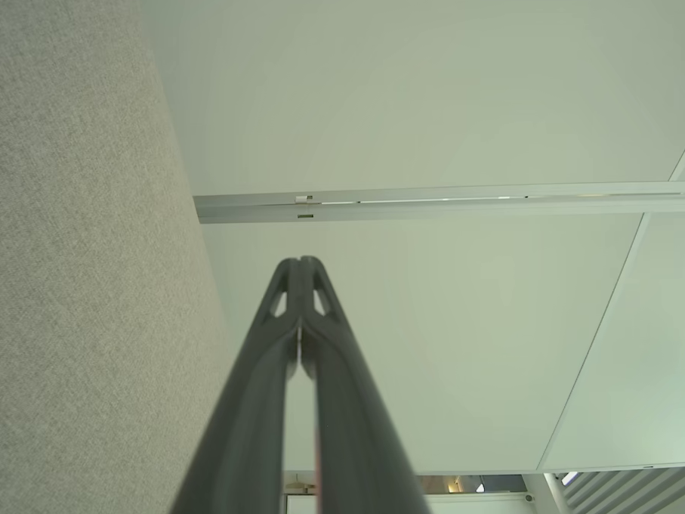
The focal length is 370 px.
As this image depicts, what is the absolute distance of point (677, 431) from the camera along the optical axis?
1.205 m

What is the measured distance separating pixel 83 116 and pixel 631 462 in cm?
172.4

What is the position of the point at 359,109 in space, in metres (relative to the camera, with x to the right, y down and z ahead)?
(0.030, -0.268, 0.673)

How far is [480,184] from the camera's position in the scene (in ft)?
2.509

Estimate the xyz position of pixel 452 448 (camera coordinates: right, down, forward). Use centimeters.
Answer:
(35.0, 61.9, 125.2)

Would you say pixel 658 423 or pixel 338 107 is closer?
pixel 338 107

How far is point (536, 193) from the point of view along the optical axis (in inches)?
30.52

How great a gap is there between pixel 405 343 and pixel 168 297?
0.780 metres

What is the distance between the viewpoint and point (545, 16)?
60.5 cm

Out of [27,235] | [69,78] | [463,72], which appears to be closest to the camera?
[27,235]

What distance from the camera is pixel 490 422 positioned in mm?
1178

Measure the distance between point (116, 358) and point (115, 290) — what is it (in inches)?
1.87

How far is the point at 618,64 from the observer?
2.131 feet

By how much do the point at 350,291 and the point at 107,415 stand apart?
0.710 metres

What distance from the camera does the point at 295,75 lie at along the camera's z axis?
0.628 m

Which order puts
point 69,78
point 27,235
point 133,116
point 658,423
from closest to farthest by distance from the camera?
point 27,235
point 69,78
point 133,116
point 658,423

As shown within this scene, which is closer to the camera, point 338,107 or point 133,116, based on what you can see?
point 133,116

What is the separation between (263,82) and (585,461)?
1.515m

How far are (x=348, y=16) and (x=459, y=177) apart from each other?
36.0cm

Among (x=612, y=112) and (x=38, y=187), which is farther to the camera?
(x=612, y=112)

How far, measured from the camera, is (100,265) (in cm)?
21.8

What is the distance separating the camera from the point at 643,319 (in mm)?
962

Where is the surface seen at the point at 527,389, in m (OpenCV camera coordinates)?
(0.509, 0.368, 1.100)
